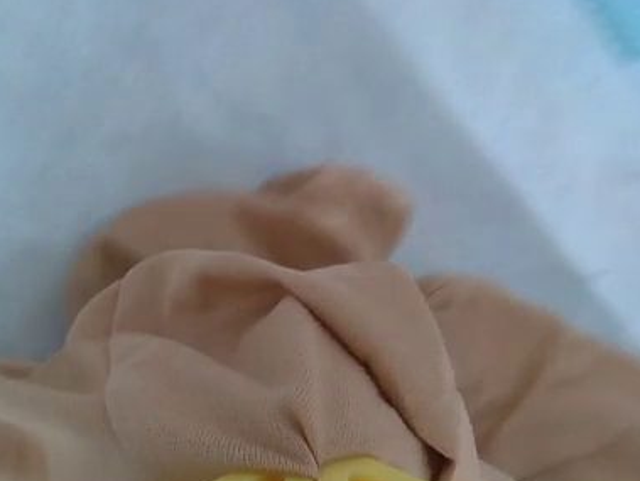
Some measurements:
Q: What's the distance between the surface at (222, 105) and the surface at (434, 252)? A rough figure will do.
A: I get 147 mm.
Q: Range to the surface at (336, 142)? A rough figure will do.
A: Estimated at 346 mm.
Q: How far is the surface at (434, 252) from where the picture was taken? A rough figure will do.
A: About 379 mm from the camera.
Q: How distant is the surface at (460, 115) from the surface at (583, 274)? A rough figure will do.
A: Around 143 mm, point to point.
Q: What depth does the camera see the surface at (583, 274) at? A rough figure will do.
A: About 440 mm from the camera.
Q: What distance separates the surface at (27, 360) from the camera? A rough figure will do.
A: It's about 272 mm away.
